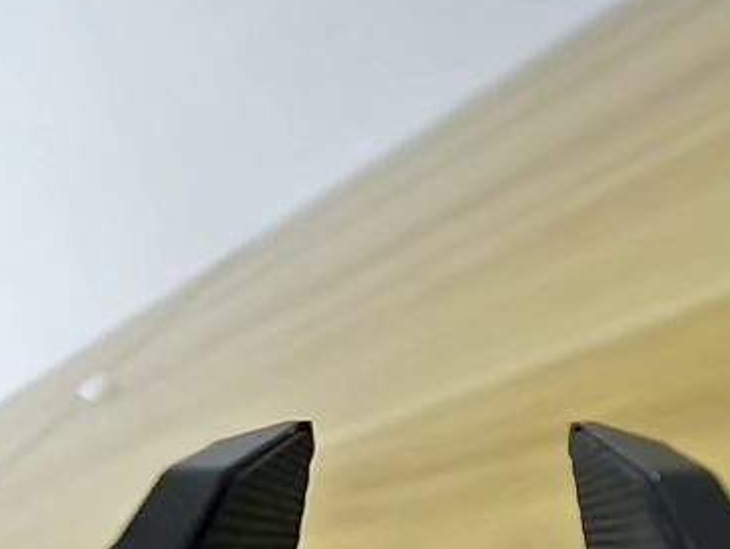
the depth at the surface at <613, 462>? 7.5 cm
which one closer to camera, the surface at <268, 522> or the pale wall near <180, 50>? The surface at <268, 522>
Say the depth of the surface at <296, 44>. 58.7 cm
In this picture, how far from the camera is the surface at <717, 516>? 5.9 cm
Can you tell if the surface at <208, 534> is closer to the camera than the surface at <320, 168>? Yes
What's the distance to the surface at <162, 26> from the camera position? 60.2 cm
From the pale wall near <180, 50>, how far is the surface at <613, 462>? 61.0 cm
